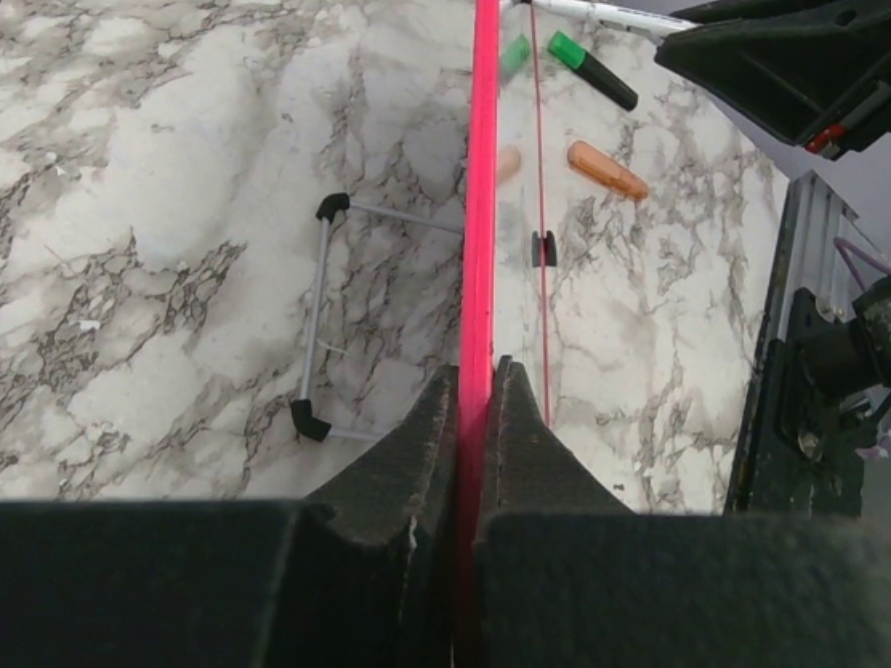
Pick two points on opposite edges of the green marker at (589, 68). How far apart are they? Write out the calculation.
Physical size ≈ 10.6 cm
Edges: (550, 38), (635, 103)
Apparent size = √((635 - 550)² + (103 - 38)²) = 107 px
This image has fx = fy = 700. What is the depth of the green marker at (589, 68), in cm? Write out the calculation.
Distance from the camera = focal length · physical size / apparent size = 700 · 10.6 / 107 = 69.3 cm
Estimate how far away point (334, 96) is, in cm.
47.3
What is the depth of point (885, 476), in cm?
65.8
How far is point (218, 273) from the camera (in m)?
0.37
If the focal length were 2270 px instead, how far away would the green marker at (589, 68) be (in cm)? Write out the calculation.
Distance from the camera = focal length · physical size / apparent size = 2270 · 10.6 / 107 = 224.9 cm
